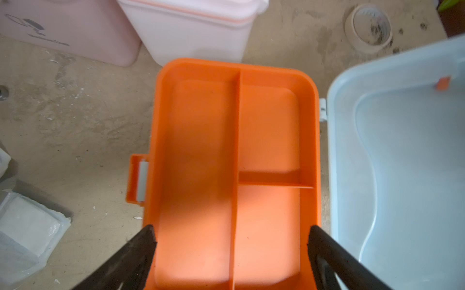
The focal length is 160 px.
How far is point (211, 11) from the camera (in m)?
0.157
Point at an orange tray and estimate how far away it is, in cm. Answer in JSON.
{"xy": [231, 204], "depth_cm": 16.5}
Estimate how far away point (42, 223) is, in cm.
23.5
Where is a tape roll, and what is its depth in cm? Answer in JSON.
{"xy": [368, 31], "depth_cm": 33.6}
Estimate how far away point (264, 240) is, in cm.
16.7
